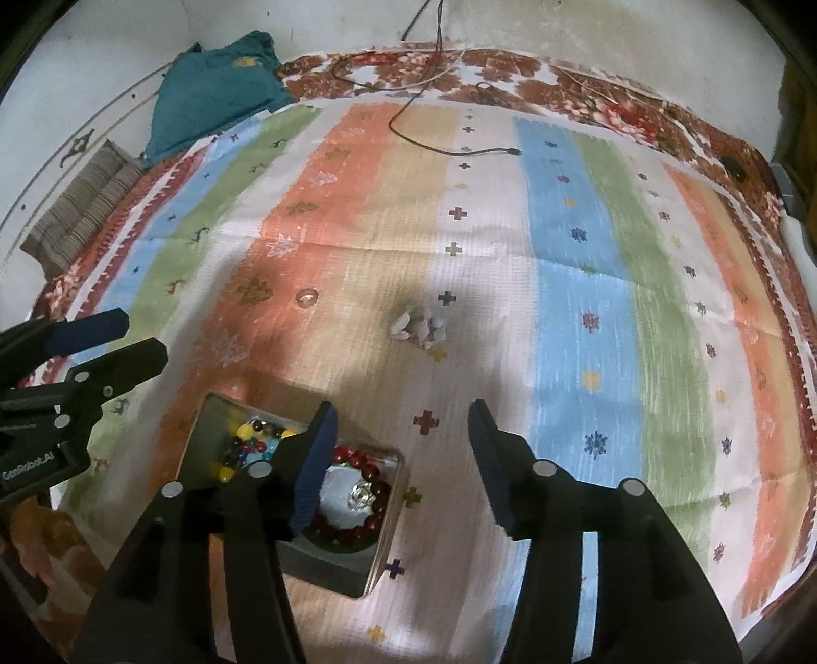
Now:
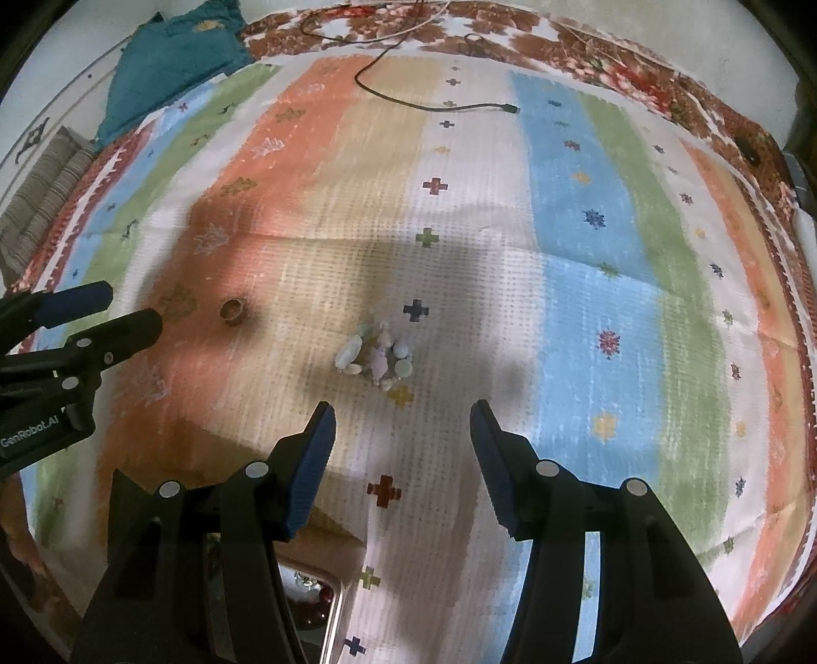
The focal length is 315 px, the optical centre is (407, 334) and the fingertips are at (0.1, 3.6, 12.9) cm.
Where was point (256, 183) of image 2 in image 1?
[317, 206]
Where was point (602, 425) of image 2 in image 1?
[589, 380]
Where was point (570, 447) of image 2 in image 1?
[564, 393]
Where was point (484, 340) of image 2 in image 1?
[496, 315]
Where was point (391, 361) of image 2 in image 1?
[431, 329]
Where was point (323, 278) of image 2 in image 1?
[378, 275]
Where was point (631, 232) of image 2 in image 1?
[609, 242]
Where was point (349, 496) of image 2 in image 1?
[399, 425]
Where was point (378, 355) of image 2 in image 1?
[422, 324]
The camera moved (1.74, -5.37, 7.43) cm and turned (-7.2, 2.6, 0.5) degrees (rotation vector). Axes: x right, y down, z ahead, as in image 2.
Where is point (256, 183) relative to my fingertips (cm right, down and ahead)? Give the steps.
Match in image 1: (317, 206)
Lens distortion: too large to triangulate
Depth ~ 25.3 cm
Right of the camera ~ -14.6 cm
Down from the camera ~ -14.6 cm
Offset = (right, down, depth) - fingertips = (-14.6, -14.6, 25.3) - (0.1, 3.6, 12.9) = (-14.7, -18.2, 12.4) cm
If I closed now, would that point be between the fingertips? no
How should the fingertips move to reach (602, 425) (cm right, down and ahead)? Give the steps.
Match in image 1: (589, 380)
Lens distortion: too large to triangulate
Depth ~ 17.2 cm
Right of the camera ~ 12.9 cm
Down from the camera ~ 6.0 cm
Offset = (right, down, depth) - fingertips = (12.9, 6.0, 17.2) - (0.1, 3.6, 12.9) = (12.8, 2.4, 4.3) cm
If I closed now, would that point be between the fingertips? no
